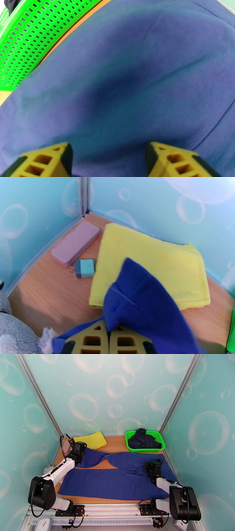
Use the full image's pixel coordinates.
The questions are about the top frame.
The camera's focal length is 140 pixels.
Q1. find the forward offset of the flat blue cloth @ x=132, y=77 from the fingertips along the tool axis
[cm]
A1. Approx. 5 centimeters

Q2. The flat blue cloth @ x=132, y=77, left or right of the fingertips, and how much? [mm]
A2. 18 millimeters right

